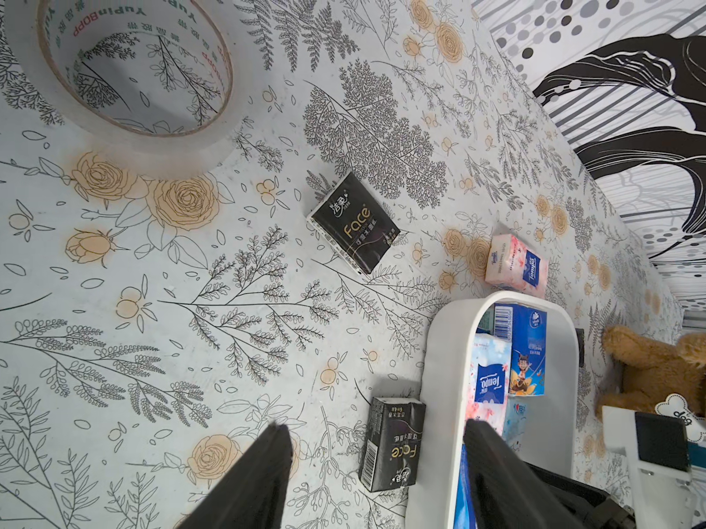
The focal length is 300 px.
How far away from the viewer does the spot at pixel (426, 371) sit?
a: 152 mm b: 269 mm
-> b
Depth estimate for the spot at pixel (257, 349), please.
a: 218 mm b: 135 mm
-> a
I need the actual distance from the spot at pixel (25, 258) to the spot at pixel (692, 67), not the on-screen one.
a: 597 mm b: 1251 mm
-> a
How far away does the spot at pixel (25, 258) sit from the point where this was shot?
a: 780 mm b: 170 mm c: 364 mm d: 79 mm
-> b
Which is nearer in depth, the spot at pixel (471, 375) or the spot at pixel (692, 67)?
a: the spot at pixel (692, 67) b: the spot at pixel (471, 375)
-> b
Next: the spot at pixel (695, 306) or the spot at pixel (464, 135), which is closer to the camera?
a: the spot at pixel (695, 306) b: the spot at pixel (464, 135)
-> b
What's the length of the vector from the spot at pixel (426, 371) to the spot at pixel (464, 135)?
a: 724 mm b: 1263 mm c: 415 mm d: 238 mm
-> d
